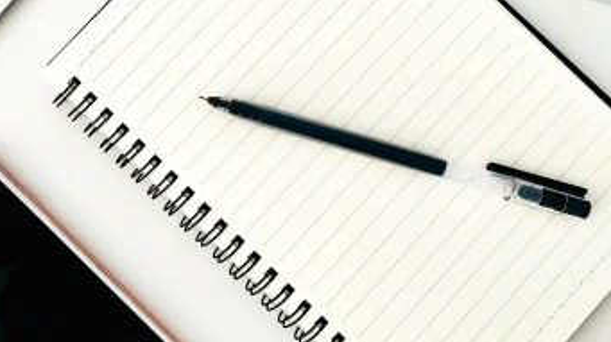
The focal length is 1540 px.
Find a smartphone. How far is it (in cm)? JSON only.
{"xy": [34, 326], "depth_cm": 59.0}
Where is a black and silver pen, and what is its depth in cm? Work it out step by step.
Location: (421, 160)
Endpoints: (203, 99), (590, 206)
Size in the image = √((590 - 203)² + (206 - 99)²) = 402 px
Actual size ≈ 15.2 cm
Depth = focal length · actual size / size in the image = 1540 · 15.2 / 402 = 58.2 cm
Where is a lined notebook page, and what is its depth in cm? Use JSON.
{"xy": [384, 76], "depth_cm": 59.1}
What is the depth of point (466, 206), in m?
0.58
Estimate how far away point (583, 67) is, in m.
0.60
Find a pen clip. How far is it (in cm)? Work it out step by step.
Location: (538, 179)
Endpoints: (488, 165), (586, 194)
Size in the image = √((586 - 488)² + (194 - 165)²) = 102 px
Actual size ≈ 3.9 cm
Depth = focal length · actual size / size in the image = 1540 · 3.9 / 102 = 58.9 cm
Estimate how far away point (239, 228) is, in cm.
58.7
